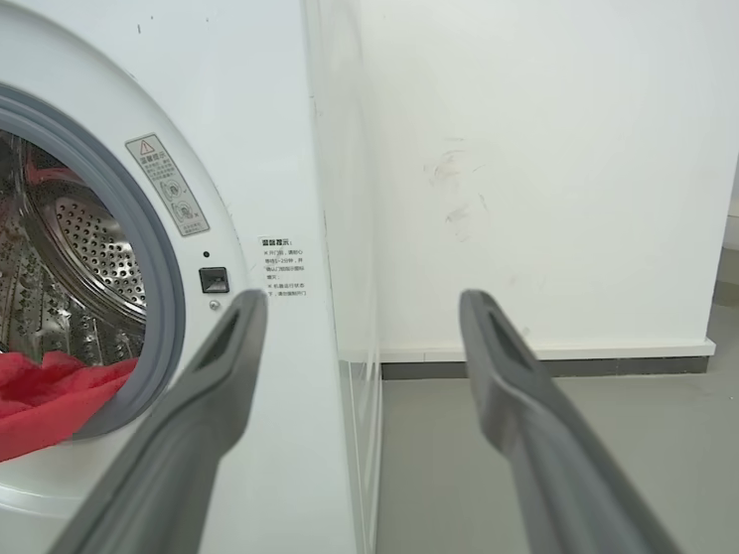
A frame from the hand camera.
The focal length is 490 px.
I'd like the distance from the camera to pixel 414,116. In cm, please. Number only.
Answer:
92.0
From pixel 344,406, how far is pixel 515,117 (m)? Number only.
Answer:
0.692
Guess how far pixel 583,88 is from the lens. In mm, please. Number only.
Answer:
878
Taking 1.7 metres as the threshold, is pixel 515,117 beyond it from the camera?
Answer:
Nope.
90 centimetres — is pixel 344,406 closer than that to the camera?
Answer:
Yep.
